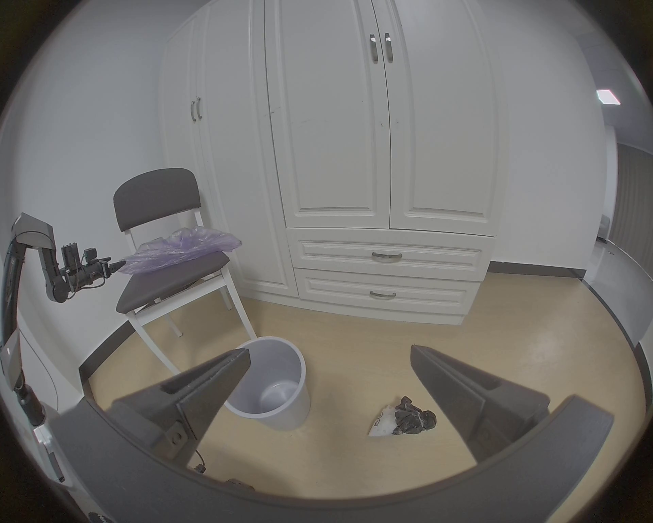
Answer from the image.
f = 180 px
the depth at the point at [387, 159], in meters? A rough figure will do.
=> 0.48m
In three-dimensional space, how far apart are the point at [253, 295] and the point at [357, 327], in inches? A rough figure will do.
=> 24in
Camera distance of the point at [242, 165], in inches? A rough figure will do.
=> 24in
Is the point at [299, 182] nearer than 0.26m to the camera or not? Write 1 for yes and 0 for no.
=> 0
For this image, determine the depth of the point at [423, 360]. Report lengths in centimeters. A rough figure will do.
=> 8cm
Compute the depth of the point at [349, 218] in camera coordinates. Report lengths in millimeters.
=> 607mm
